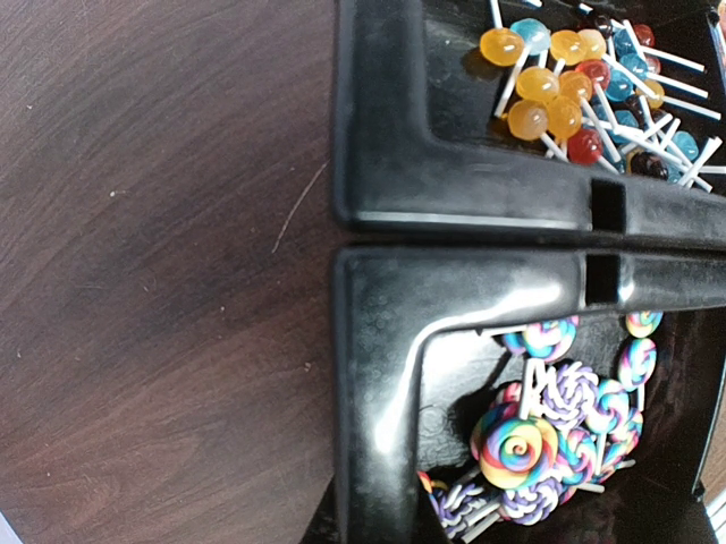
**Question:** Length of the straight line joining the spot at (634, 345) and the spot at (146, 394)? [millimetres]
**Answer:** 242

**Question:** Check whether the distance from the camera to the spot at (634, 345) is below 60 millimeters. Write 1 for yes and 0 for no.
**Answer:** 0

**Question:** closer to camera: the spot at (146, 394) or the spot at (495, 17)?
**Answer:** spot at (495, 17)

**Question:** How far from the camera would you say the spot at (293, 510) is? [millimetres]
**Answer:** 182

**Question:** The spot at (100, 212) — depth? [millimetres]
**Answer:** 170

**Question:** Could you tell me how far apart the spot at (495, 17) and the spot at (236, 83) really are? [millimetres]
**Answer:** 129

